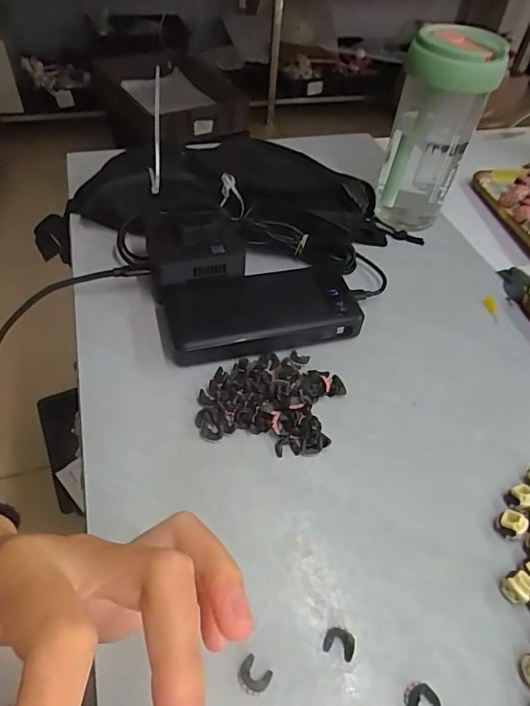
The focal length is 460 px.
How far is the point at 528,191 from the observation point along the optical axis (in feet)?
1.821

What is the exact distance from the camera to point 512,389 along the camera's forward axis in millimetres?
372

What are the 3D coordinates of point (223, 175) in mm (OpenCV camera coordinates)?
(-40, -171, 449)

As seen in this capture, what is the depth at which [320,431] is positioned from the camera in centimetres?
32.4

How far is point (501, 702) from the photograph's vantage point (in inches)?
9.23

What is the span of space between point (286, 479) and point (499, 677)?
152mm

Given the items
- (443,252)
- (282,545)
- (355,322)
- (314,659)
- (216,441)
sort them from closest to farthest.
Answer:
(314,659)
(282,545)
(216,441)
(355,322)
(443,252)

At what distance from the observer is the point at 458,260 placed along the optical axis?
1.594 feet

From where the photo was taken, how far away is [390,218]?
0.495 m

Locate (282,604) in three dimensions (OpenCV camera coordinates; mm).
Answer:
(10, 140, 259)

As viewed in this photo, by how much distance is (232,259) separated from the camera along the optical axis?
388 mm

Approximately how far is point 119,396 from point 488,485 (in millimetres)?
265

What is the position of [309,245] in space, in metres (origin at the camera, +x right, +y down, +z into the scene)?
(0.043, -0.102, 0.442)

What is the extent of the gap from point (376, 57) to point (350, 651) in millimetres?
2840

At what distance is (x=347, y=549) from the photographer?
0.282m

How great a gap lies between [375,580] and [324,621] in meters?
0.039

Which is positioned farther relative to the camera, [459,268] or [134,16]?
[134,16]

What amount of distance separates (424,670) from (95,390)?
0.874 feet

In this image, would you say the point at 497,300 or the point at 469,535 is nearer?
the point at 469,535

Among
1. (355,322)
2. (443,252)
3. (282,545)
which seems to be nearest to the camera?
(282,545)

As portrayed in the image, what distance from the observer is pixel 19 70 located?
6.713 ft

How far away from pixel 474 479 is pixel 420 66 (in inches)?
13.49

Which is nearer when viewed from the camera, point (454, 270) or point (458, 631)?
point (458, 631)
